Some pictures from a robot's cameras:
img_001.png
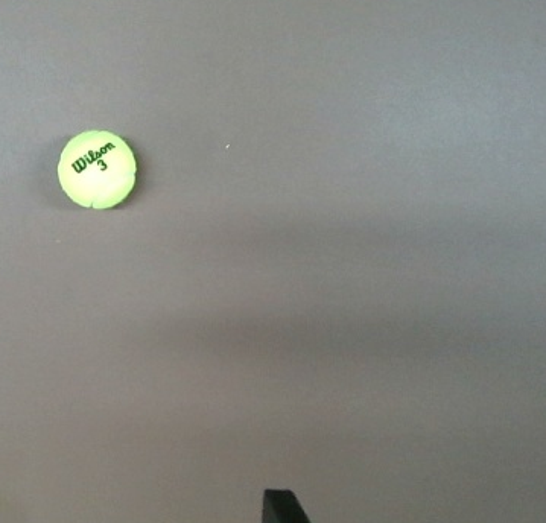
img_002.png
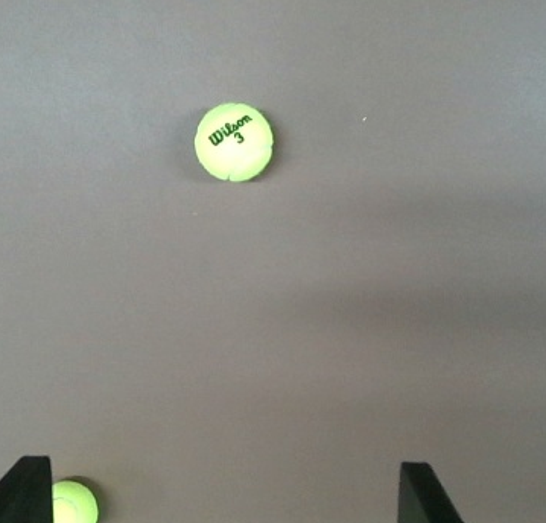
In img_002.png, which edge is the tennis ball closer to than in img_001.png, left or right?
right
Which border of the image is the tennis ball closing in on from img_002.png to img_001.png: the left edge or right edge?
left edge
